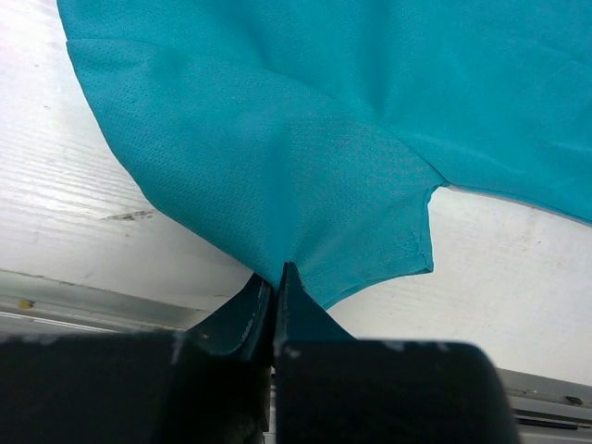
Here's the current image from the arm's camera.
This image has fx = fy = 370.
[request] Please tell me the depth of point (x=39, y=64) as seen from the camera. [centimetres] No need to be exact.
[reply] About 13 cm.
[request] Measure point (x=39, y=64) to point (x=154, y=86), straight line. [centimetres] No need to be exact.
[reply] About 4 cm.
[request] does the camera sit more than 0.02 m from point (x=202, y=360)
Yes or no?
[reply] Yes.
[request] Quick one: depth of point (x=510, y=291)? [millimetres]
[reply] About 226 mm.
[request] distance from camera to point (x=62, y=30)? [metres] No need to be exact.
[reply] About 0.13 m.
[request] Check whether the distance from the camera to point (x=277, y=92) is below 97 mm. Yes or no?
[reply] No.
